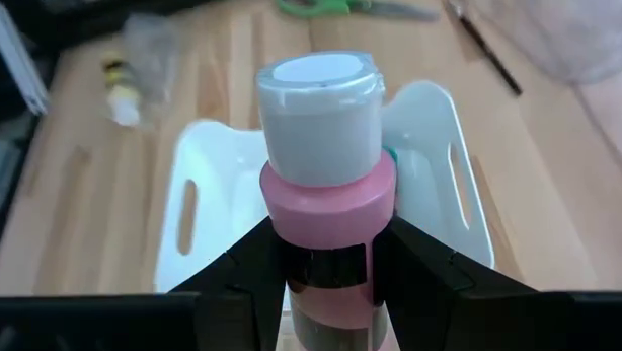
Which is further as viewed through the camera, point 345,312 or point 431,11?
point 431,11

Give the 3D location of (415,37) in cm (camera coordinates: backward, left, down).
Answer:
(-33.6, -10.7, -14.1)

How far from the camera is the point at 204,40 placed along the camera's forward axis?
41.5cm

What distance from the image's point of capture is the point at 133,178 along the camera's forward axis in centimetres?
34.9

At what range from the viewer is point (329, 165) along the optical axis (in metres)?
0.072

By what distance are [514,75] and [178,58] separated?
1.200ft

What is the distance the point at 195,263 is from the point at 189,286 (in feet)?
0.624

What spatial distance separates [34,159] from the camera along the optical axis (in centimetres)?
40.0

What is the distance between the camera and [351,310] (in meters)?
0.087

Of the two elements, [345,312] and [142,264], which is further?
[142,264]

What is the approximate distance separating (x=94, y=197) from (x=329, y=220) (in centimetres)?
36.7

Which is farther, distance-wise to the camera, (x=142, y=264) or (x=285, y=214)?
(x=142, y=264)

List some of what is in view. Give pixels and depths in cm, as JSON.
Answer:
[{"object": "pink paint bottle", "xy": [327, 199], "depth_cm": 7.4}]

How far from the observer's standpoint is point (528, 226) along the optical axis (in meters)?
0.243

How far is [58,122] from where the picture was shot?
41.9cm

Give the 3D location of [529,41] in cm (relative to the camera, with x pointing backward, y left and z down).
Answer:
(-29.9, -19.7, -12.1)

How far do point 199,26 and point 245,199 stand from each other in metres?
0.270

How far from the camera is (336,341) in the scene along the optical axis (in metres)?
0.092
